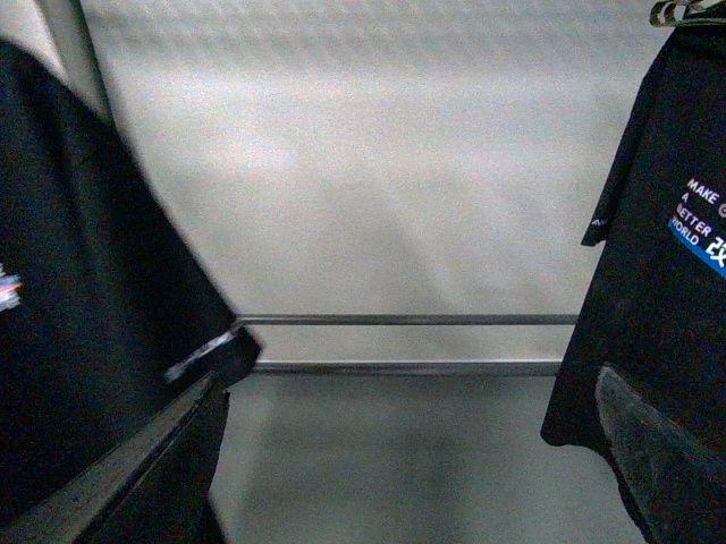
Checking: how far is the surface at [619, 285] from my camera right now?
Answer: 69.1 centimeters
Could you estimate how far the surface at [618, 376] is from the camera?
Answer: 9.2 centimeters
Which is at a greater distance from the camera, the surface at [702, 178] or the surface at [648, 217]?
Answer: the surface at [648, 217]
